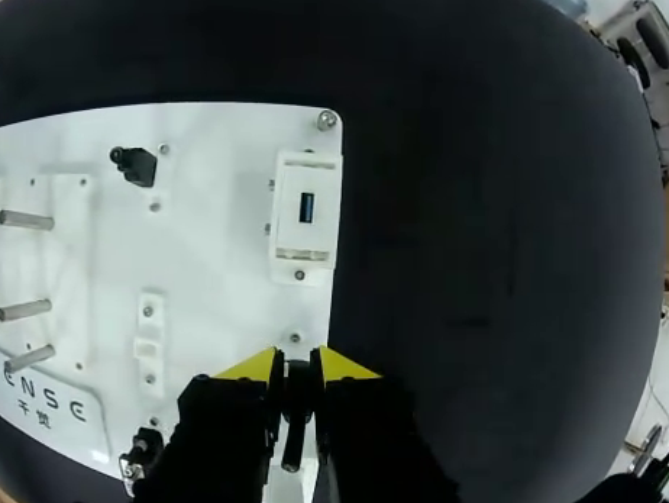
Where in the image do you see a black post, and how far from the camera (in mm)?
(135,163), 105 mm

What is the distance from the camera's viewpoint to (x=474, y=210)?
16.7cm

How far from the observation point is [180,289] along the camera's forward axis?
0.457 feet

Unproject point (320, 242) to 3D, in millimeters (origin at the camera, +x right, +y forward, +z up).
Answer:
(-6, 129, 4)

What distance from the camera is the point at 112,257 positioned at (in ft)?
0.439

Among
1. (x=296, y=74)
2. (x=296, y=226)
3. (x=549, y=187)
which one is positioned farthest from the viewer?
(x=549, y=187)

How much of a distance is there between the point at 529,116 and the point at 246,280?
219 mm

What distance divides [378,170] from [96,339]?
0.188 metres

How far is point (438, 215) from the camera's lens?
0.539 ft

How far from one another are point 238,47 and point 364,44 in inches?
3.09

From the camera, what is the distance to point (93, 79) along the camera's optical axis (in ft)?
0.444

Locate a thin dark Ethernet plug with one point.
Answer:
[294,439]

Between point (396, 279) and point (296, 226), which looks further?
point (396, 279)

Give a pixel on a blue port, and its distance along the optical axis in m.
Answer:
(306, 209), 0.128 m

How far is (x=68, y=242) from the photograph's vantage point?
5.00 inches

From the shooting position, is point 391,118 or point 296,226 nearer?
point 296,226

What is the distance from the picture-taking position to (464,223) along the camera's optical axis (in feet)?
0.546

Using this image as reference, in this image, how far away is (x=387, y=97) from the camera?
161mm

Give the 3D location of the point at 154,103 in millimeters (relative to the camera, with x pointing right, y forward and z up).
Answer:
(-102, 138, 84)

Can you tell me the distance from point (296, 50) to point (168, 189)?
11.1 cm
